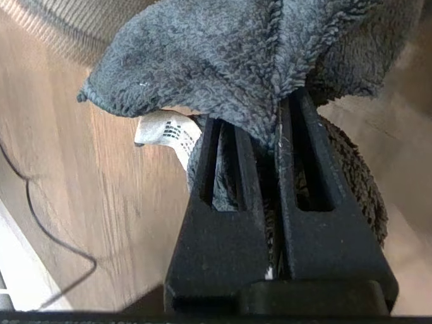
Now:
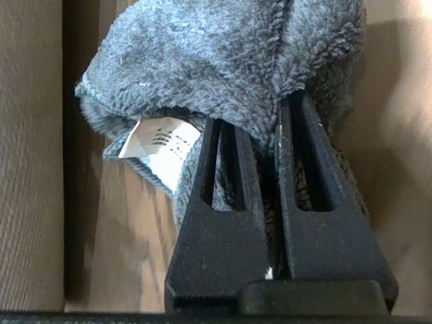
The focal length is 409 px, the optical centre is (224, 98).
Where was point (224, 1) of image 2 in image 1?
moved
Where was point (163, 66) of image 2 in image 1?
moved
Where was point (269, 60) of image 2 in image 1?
moved
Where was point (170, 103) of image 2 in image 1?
moved
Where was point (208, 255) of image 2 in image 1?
on the gripper
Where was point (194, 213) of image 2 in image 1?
on the gripper
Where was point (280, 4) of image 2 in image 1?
moved
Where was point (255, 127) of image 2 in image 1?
moved
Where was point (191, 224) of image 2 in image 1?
on the gripper
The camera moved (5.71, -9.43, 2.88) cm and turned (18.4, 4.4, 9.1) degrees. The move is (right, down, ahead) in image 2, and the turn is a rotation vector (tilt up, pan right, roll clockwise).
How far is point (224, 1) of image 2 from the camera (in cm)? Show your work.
In image 1: it moved, so can't triangulate
Estimated depth ~ 11.3 cm
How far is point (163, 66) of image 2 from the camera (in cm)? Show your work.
In image 1: it moved, so can't triangulate
Estimated depth ~ 11.4 cm
